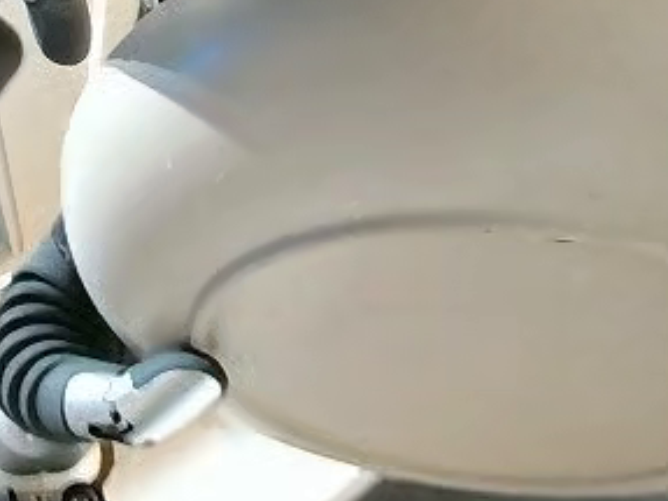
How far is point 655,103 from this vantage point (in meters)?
0.111

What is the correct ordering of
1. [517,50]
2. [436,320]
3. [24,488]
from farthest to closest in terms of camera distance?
[24,488], [436,320], [517,50]

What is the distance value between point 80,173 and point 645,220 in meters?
0.097

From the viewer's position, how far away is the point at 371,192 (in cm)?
11.7

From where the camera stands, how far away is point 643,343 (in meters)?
0.150

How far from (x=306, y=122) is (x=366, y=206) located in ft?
0.055

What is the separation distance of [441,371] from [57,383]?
94mm

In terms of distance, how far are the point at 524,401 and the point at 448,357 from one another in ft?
0.077

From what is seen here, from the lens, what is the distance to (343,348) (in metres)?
0.161

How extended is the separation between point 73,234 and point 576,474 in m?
0.137

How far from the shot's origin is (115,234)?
14.0 cm

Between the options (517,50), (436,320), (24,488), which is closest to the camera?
(517,50)

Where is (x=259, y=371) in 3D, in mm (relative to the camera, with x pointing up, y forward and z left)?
(-28, 170, 17)

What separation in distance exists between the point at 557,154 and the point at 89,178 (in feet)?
0.268

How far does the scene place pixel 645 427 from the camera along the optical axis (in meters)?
0.177

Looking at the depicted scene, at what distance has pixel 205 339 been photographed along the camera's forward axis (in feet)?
0.525

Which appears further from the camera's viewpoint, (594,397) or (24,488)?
(24,488)

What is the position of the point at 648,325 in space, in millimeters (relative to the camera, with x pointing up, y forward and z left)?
(-13, 145, -54)

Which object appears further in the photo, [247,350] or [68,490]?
[68,490]

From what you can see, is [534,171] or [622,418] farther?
[622,418]

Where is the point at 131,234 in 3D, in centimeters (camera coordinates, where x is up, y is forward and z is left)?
(0.3, 13.8, 3.9)

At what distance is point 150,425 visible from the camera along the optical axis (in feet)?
0.532

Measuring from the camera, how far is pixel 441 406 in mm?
178
